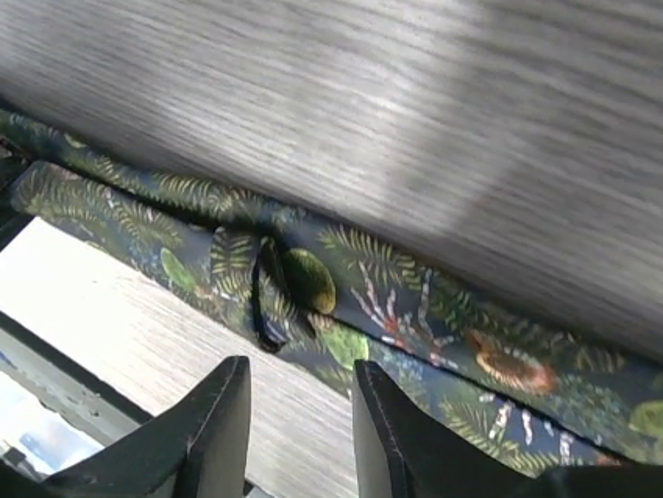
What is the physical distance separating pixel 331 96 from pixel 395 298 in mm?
49

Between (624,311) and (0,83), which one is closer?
(624,311)

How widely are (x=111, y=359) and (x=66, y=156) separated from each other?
163mm

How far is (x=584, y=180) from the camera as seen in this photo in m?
0.10

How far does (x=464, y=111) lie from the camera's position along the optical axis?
109 mm

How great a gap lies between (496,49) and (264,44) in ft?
0.16

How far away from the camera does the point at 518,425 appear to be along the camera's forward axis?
0.477ft

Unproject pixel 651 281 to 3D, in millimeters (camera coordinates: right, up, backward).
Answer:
(56, -6, -109)

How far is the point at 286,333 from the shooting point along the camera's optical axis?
16.9 cm

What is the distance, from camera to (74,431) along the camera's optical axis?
1.645 ft

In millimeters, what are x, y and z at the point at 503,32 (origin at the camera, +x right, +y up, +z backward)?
(26, 33, -97)

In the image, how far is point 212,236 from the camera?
16.2 centimetres

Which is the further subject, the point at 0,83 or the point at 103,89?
the point at 0,83

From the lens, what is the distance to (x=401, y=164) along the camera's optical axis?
0.12m

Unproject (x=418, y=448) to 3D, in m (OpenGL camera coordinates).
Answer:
(0.013, -0.029, -0.087)

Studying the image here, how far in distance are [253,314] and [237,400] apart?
0.159 ft

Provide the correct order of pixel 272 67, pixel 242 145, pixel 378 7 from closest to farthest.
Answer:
pixel 378 7, pixel 272 67, pixel 242 145

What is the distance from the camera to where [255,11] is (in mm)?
121

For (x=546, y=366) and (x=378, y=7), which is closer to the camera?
(x=378, y=7)

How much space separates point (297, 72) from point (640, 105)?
6.3 cm

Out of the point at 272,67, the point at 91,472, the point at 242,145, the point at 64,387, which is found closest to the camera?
the point at 91,472

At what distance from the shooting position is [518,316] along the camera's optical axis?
12.9 cm

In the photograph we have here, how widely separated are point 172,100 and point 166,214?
33 millimetres
